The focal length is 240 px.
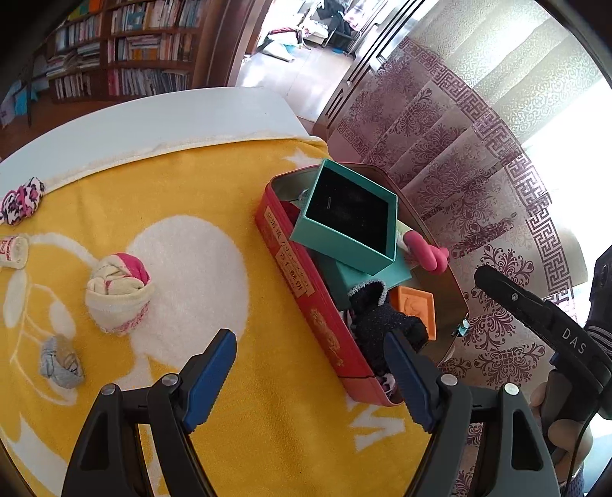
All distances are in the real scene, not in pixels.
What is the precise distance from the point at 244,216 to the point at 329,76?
3.068 metres

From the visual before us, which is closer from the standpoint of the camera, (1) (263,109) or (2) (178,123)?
(2) (178,123)

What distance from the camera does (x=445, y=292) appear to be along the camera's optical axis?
0.280 meters

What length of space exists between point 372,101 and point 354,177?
656 mm

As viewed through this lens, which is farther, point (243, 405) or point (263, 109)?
point (263, 109)

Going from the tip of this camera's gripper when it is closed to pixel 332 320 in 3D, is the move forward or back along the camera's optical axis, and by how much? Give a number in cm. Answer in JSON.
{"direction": "forward", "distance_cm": 5.8}

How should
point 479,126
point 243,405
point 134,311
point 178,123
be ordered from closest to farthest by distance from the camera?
1. point 134,311
2. point 243,405
3. point 479,126
4. point 178,123

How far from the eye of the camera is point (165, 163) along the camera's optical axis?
0.236 m

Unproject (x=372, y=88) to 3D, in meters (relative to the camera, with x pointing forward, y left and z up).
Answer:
(0.616, -0.218, 0.601)

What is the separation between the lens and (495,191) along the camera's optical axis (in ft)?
0.859

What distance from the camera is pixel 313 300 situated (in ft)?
0.665

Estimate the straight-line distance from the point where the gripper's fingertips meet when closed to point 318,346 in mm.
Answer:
101

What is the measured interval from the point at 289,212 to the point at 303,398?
0.563 ft

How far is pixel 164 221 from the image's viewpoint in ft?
0.696

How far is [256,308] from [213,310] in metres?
0.040

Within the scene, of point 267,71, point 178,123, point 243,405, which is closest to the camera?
point 243,405

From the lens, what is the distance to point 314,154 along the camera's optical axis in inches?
12.84

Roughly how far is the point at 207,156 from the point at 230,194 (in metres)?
0.072

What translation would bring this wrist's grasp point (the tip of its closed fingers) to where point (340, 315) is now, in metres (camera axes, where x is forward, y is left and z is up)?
(0.060, -0.027, -0.007)

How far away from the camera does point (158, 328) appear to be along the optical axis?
17.2 centimetres

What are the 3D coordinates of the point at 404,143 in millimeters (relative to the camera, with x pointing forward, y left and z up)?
(439, -213, 267)

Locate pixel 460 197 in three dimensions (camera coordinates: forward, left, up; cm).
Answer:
(31.2, -24.6, 10.9)

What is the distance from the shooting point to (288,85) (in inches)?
74.07

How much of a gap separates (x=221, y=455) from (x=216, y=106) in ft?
1.571

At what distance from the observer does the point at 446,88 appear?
299 mm

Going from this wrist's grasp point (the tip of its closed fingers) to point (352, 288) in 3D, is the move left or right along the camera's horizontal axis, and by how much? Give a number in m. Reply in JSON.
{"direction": "right", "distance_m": 0.037}

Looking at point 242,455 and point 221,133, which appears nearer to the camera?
point 242,455
